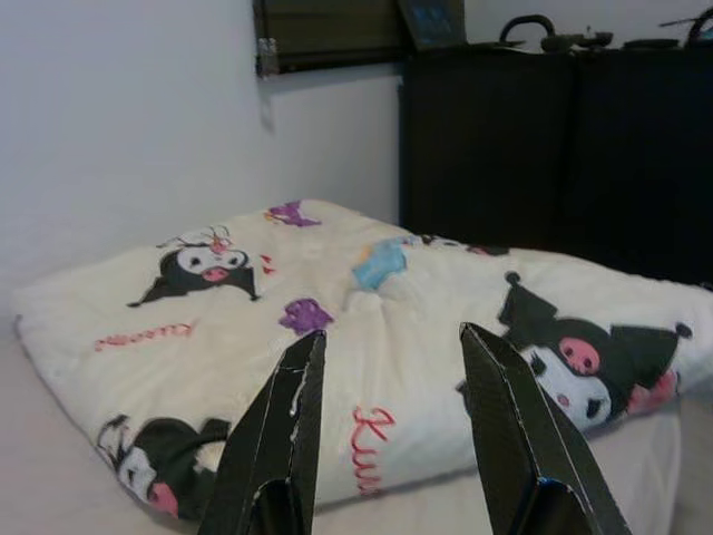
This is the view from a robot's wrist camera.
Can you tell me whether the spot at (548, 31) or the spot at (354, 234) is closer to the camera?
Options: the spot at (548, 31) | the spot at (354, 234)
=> the spot at (354, 234)
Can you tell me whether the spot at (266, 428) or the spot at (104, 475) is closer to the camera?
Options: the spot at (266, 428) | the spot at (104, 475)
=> the spot at (266, 428)
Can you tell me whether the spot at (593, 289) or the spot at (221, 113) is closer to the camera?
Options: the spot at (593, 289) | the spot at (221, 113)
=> the spot at (593, 289)
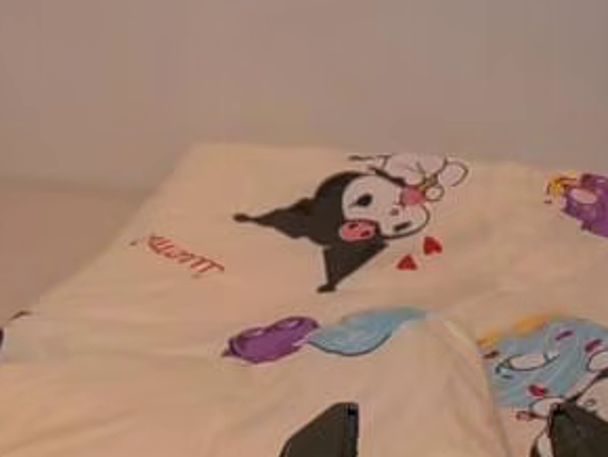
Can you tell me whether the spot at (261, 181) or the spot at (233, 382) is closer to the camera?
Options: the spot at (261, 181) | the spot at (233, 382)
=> the spot at (233, 382)
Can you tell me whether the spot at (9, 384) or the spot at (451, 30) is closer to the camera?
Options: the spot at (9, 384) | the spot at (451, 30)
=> the spot at (9, 384)
